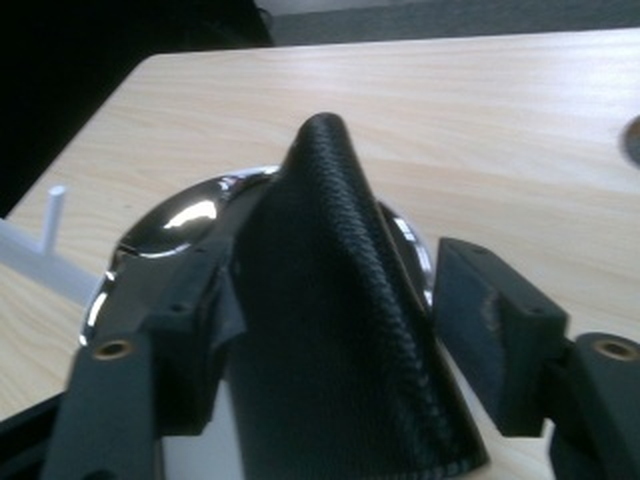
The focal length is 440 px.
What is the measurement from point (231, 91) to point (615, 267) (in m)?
0.331

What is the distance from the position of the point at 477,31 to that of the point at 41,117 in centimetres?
123.9

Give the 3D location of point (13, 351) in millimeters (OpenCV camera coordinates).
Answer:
(-240, 87, 325)

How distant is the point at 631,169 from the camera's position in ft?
0.734

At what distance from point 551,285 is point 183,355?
188 millimetres

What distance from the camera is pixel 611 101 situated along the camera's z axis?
0.249m

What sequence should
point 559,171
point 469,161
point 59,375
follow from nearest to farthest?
point 559,171 < point 469,161 < point 59,375

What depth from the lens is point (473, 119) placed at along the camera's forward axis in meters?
0.279

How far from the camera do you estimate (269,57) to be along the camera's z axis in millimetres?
412

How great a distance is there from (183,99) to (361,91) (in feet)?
0.640

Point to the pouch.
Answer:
[343,321]

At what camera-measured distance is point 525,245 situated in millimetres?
223

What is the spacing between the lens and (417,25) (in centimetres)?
149.3

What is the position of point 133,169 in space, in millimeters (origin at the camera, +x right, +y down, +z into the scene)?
(-174, -66, 395)

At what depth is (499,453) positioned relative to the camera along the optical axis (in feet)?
0.588

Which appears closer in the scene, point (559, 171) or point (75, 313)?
point (559, 171)

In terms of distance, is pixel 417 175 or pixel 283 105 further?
pixel 283 105

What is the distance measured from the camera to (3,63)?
25.43 inches
